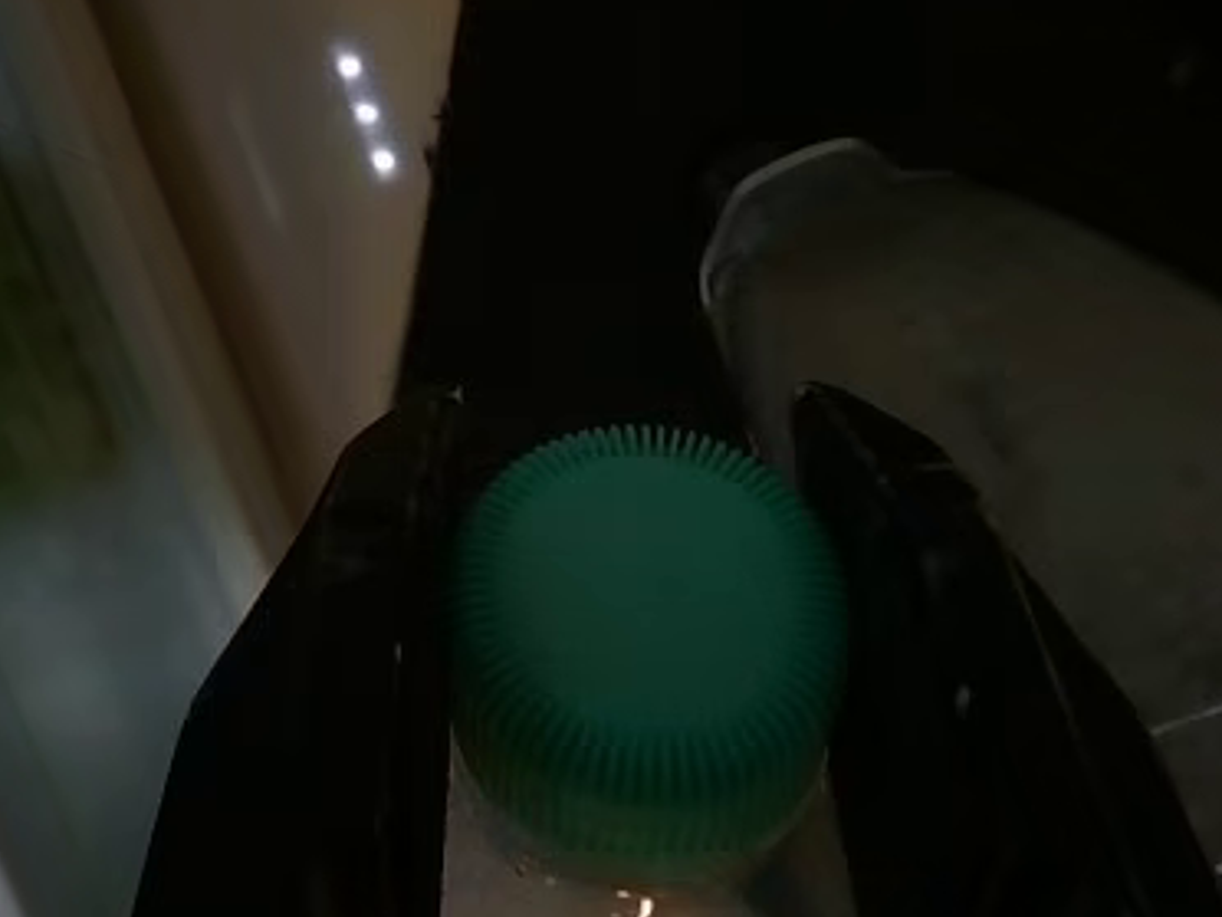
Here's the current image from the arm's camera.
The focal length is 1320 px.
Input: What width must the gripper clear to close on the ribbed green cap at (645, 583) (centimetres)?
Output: 2.6 cm
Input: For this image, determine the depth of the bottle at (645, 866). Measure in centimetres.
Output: 8.4 cm
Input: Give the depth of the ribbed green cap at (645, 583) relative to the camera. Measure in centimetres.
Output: 8.9 cm
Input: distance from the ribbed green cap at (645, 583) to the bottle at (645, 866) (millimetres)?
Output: 18 mm
